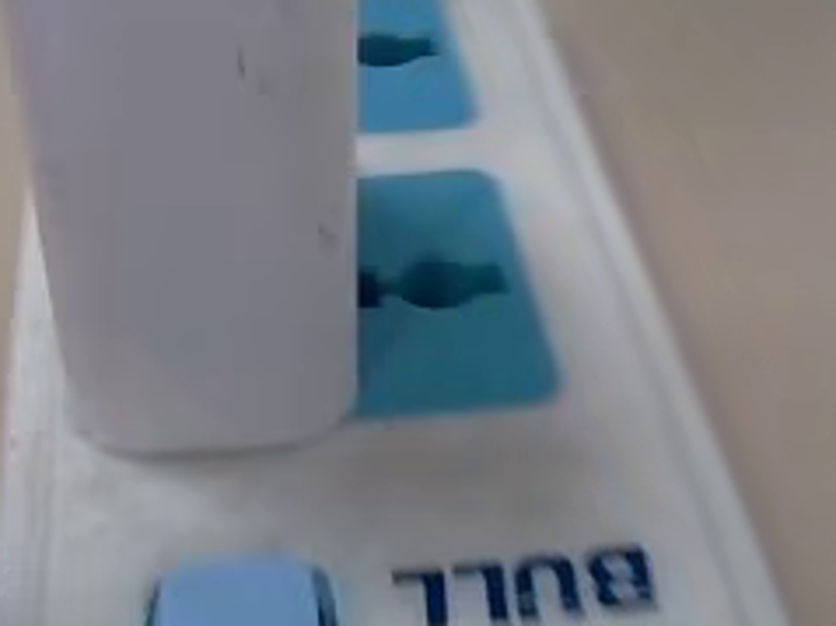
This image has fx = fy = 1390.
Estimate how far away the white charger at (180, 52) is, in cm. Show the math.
Real size ≈ 2.3 cm
Edge pixels: (11, 61), (353, 43)
Size in pixels = √((353 - 11)² + (61 - 43)²) = 342 px
Distance = focal length × real size / size in pixels = 1390 × 2.3 / 342 = 9.3 cm
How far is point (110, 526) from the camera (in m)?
0.098
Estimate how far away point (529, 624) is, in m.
0.097
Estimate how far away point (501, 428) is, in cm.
11.0
